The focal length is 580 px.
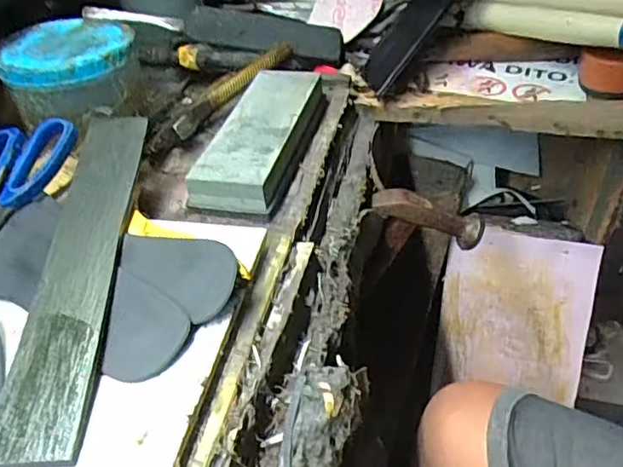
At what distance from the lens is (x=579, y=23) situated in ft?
1.839

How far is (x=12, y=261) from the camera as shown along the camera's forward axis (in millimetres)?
369

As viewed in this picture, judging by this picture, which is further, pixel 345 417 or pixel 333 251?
pixel 333 251

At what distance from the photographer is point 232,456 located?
0.294m

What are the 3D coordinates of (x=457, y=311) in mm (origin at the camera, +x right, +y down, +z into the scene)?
(188, 101, 755)

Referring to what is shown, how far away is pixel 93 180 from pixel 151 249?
0.078m

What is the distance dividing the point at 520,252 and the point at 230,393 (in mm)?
502

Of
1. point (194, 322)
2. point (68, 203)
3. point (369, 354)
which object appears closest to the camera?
point (194, 322)

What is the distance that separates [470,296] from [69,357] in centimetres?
54.8

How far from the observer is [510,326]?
2.417ft

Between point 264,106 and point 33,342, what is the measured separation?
0.264m

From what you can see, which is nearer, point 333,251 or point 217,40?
point 333,251

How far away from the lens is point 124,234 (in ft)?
1.231

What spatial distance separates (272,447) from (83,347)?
0.117m

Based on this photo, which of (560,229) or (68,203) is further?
(560,229)

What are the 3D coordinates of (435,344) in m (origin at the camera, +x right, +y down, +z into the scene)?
(0.163, 0.147, 0.774)

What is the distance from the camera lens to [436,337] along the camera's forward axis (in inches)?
30.36

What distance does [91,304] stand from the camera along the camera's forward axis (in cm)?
33.1

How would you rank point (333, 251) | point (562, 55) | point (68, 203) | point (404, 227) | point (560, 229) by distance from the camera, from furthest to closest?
point (560, 229)
point (562, 55)
point (404, 227)
point (333, 251)
point (68, 203)

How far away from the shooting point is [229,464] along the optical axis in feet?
0.952

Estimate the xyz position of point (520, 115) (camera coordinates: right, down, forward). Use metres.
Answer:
(0.196, -0.111, 0.551)

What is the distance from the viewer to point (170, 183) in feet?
1.560

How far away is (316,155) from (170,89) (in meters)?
0.185
